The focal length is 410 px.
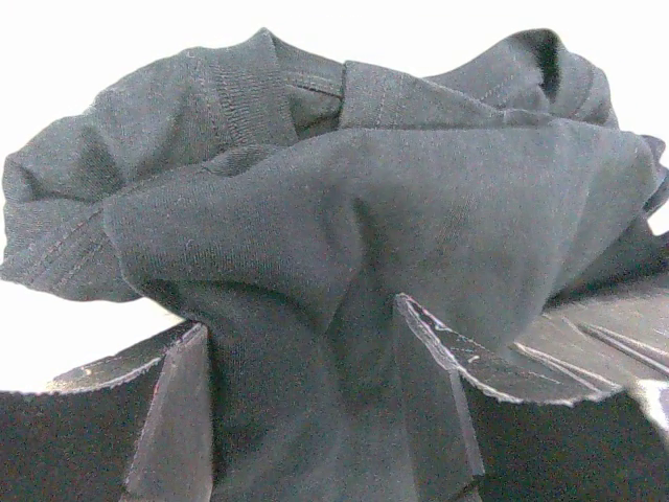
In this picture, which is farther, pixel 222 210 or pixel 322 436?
pixel 322 436

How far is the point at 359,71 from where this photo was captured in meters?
0.13

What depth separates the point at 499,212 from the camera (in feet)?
0.48

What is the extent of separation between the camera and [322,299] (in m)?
0.12

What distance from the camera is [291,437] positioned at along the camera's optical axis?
0.13 meters

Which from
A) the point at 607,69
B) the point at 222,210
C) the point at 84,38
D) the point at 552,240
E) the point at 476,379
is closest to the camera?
the point at 476,379

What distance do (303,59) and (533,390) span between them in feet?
0.37

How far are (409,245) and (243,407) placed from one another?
0.234ft

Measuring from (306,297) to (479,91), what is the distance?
11.6cm

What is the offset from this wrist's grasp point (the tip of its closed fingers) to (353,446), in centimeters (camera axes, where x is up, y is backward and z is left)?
(-5.3, -0.1, -1.4)

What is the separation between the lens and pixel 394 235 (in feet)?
0.43

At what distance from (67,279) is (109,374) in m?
0.04

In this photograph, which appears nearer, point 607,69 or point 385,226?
point 385,226

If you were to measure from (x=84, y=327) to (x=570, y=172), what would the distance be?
193mm

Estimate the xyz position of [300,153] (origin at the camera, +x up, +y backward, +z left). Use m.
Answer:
(0.028, -0.114, 0.009)

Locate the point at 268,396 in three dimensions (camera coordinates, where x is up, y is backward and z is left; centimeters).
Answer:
(-4.1, -11.8, 1.9)

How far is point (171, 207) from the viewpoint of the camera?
0.10 m

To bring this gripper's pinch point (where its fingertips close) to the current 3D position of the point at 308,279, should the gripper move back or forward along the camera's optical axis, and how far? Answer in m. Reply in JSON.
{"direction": "back", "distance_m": 0.036}

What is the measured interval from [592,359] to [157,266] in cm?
17.0

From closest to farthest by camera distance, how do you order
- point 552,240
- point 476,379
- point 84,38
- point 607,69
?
point 476,379, point 84,38, point 552,240, point 607,69

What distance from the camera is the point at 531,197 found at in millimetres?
156

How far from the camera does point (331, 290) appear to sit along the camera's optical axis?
120mm

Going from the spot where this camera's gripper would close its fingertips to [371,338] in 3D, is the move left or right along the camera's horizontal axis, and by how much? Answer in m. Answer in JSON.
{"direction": "right", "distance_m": 0.019}

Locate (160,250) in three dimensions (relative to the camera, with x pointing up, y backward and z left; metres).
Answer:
(0.001, -0.097, 0.041)

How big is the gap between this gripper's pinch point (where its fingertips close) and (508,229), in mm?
76

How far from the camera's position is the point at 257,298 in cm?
11.0

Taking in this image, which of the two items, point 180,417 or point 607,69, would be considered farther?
point 607,69
